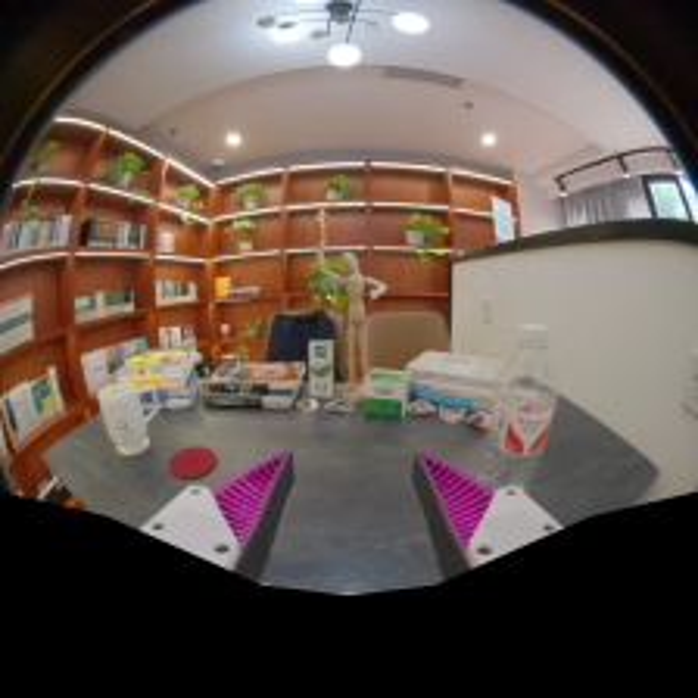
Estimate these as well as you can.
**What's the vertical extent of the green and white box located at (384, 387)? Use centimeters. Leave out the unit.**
7.6

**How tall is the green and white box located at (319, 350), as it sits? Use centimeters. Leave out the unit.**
12.7

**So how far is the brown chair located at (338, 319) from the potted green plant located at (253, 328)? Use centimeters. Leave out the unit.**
161.4

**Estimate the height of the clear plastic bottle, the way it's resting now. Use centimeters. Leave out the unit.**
21.5

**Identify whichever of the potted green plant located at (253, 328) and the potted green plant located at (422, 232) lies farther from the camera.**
potted green plant located at (253, 328)

